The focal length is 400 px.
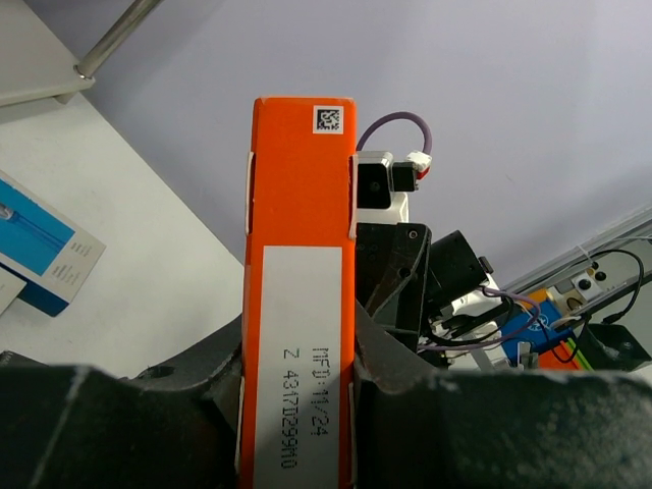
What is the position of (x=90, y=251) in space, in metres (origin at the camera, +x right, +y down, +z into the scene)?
(-0.302, 0.003, 0.513)

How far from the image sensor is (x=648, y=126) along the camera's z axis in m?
0.754

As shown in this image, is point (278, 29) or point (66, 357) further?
point (278, 29)

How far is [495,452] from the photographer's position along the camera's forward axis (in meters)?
0.029

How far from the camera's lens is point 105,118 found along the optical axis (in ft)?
2.671

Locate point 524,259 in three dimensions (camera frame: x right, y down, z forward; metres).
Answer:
(0.451, 0.023, 0.897)

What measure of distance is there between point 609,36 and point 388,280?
73.9cm

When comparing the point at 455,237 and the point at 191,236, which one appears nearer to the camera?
the point at 455,237

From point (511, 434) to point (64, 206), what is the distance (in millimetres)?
654

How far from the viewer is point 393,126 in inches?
30.75

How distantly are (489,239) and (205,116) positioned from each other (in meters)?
0.657

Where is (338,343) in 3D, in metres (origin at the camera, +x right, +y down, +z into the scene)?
(0.003, 0.020, 0.083)

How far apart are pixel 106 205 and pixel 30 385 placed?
26.80 inches

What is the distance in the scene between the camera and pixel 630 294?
75.7cm

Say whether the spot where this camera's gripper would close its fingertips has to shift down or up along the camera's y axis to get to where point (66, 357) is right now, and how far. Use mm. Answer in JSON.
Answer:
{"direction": "down", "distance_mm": 105}

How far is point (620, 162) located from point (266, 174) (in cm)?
93.9

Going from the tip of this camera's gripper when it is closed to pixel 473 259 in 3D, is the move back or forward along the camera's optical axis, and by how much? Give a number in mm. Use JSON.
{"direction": "forward", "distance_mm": 203}

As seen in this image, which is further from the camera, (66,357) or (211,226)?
(211,226)

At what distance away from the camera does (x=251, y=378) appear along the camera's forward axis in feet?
0.279

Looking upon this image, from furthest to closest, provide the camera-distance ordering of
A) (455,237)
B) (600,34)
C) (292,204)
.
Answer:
1. (600,34)
2. (455,237)
3. (292,204)

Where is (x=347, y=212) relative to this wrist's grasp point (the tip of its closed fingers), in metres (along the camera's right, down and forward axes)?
(0.010, -0.025, -0.062)

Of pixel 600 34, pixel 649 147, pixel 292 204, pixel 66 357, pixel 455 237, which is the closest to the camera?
pixel 292 204

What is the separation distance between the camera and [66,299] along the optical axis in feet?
1.473

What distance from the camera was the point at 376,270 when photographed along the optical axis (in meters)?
0.294

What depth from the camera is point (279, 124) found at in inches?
3.49

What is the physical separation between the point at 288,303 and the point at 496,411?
0.178 feet

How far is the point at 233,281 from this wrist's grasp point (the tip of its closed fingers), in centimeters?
68.5
